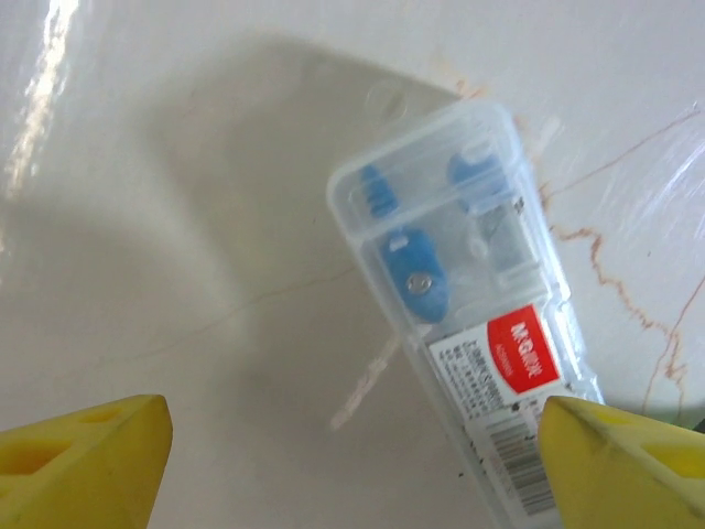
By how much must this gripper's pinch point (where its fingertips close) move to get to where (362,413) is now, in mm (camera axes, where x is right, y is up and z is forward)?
(3, -12, 39)

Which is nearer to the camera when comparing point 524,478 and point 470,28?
point 470,28

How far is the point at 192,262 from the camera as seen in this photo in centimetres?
11.3

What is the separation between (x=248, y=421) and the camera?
134mm

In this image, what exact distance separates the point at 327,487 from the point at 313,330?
62 mm

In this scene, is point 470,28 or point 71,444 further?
point 470,28

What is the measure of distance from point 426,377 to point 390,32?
8.2cm

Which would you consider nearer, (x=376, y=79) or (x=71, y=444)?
(x=71, y=444)

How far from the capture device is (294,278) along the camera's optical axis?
4.54 inches

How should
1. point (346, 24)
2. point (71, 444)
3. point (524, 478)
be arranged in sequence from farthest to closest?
1. point (524, 478)
2. point (346, 24)
3. point (71, 444)

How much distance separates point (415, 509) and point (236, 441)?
0.221 feet

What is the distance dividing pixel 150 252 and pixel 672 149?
0.435 ft

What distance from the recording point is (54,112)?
99mm

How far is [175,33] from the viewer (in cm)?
9.3

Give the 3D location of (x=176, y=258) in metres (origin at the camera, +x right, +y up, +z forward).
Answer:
(-0.045, 0.002, 0.113)

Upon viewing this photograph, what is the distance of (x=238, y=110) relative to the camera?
9.9cm

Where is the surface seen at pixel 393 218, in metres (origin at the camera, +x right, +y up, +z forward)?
(0.010, 0.010, 0.098)

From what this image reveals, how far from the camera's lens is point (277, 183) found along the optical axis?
105 mm

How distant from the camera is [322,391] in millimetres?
130

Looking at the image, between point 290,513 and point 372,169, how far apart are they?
12.4 cm

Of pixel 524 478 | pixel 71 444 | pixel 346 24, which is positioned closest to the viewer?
pixel 71 444

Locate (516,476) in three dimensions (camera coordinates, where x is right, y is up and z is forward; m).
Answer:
(0.047, -0.060, 0.122)

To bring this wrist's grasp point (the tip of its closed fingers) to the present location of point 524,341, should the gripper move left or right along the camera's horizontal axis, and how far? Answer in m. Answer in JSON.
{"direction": "right", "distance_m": 0.041}

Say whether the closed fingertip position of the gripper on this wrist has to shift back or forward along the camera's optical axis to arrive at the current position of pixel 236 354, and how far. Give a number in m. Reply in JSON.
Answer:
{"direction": "forward", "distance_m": 0.031}

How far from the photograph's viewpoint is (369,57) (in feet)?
0.312

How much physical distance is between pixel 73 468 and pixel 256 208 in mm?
65

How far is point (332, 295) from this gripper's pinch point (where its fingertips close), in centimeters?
3.5
